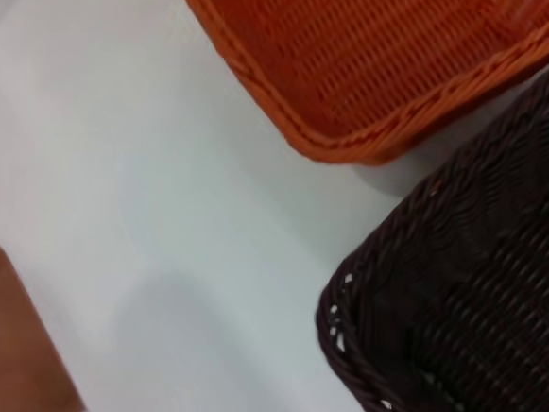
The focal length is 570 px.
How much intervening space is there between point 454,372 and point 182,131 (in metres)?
0.259

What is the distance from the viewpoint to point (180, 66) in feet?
1.526

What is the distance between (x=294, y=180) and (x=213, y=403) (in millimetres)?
156

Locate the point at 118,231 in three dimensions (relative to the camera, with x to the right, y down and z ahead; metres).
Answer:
(-0.115, 0.019, 0.426)

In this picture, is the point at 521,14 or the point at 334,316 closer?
the point at 334,316

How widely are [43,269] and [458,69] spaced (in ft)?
1.079

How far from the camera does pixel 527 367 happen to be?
30.3cm

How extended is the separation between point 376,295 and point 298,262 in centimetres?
10.7

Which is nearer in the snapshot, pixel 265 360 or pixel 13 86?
pixel 265 360

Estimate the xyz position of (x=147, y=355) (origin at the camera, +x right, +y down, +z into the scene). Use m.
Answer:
(-0.084, 0.100, 0.385)

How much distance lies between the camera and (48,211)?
0.450 meters

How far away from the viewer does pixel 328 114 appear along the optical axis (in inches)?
15.63

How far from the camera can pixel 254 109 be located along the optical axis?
0.431 m

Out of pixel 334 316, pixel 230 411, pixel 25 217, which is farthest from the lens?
pixel 25 217

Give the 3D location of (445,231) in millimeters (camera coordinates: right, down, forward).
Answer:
(88, 13, 292)

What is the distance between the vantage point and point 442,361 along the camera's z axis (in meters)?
0.317

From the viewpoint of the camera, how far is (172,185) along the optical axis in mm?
427

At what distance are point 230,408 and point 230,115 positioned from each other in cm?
20.9

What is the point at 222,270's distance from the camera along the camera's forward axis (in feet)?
1.285

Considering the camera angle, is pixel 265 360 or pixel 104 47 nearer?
pixel 265 360

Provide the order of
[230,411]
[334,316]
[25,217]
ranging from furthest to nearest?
[25,217], [230,411], [334,316]

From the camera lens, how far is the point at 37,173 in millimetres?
466

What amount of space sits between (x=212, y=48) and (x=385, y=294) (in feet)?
0.876
